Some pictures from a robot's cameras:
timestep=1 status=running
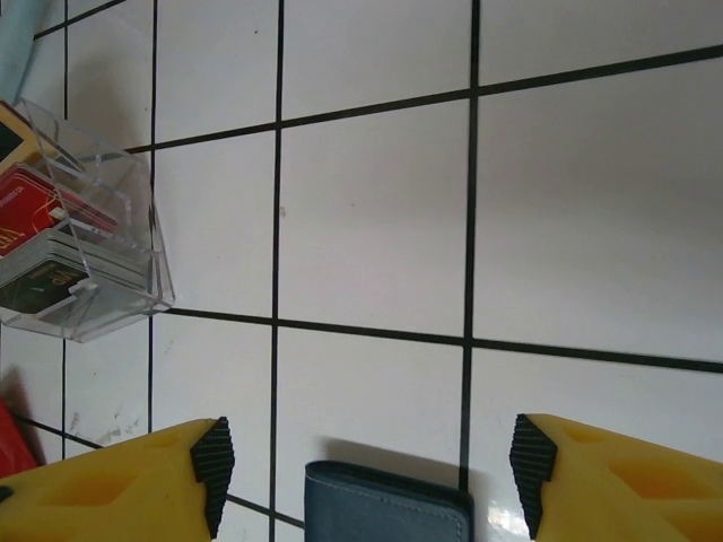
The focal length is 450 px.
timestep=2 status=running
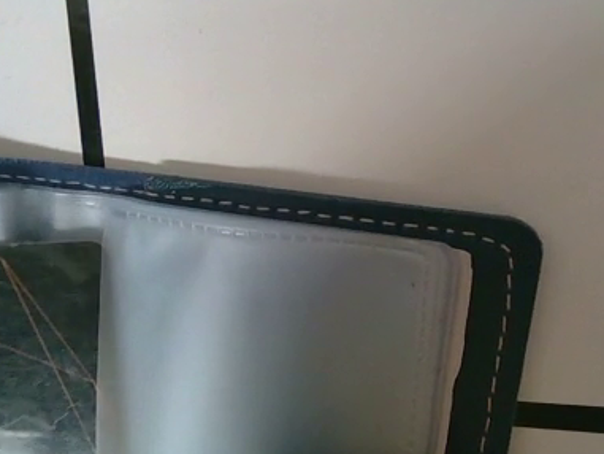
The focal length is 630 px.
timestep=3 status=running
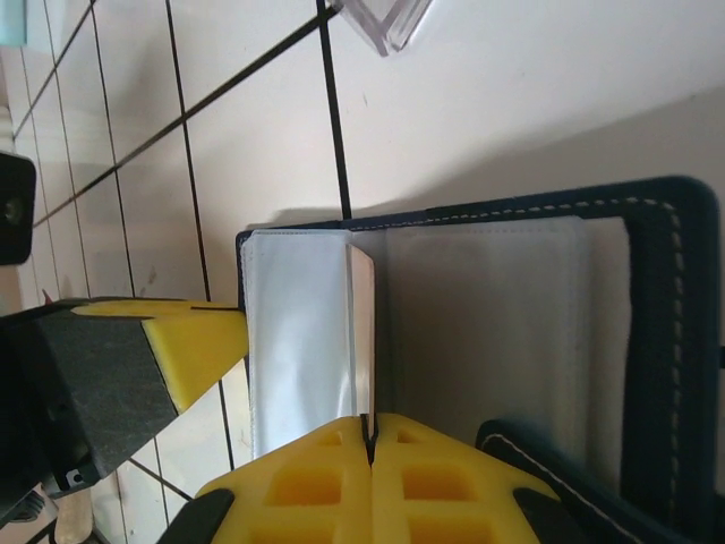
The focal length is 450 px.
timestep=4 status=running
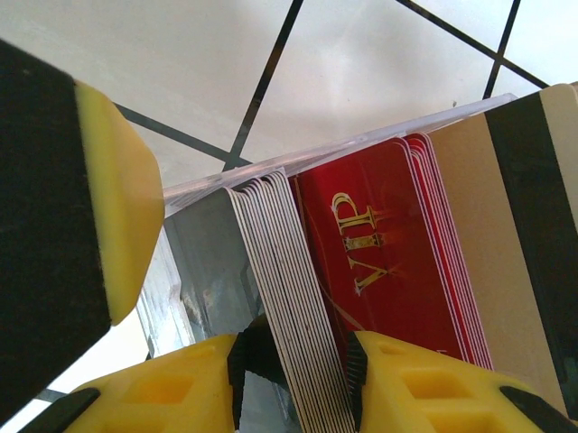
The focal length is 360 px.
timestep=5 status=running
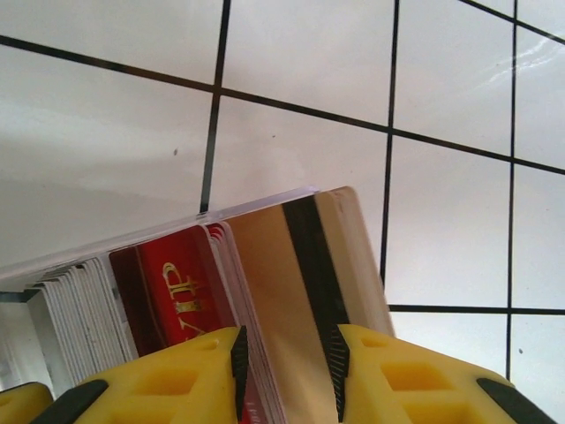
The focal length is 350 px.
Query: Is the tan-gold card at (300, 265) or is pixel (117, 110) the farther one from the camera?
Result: That would be pixel (117, 110).
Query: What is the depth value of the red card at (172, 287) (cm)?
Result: It's roughly 10.1cm from the lens.
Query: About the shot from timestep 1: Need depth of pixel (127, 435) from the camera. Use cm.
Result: About 29.1cm.
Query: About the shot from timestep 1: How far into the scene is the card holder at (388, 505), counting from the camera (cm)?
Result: It's roughly 18.2cm from the lens.
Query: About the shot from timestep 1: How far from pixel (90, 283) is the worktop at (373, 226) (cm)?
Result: Somewhere around 16.5cm.
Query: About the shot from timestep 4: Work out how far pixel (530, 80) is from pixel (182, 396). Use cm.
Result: Straight line: 20.8cm.
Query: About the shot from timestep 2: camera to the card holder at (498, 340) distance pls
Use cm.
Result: The depth is 8.6cm.
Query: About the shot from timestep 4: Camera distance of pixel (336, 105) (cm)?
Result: Depth: 15.0cm.
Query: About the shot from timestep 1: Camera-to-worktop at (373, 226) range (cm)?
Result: Depth: 20.0cm.
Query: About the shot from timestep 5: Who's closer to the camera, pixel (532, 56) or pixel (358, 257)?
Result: It's pixel (358, 257).
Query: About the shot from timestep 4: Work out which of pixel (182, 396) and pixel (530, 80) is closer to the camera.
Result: That would be pixel (182, 396).
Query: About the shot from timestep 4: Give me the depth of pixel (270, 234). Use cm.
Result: I'd estimate 9.9cm.
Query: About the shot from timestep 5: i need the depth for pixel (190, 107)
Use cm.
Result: Somewhere near 16.2cm.
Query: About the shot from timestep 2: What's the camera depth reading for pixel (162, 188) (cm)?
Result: It's 9.6cm away.
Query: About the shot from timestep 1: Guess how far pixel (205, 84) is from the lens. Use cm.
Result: Looks like 25.2cm.
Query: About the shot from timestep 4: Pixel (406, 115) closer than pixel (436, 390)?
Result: no
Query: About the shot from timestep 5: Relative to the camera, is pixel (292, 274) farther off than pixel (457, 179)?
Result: no
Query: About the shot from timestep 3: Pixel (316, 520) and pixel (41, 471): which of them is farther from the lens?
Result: It's pixel (41, 471).
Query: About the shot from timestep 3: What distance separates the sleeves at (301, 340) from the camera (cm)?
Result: Close to 14.3cm.
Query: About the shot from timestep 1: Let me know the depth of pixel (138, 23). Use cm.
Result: The depth is 28.1cm.
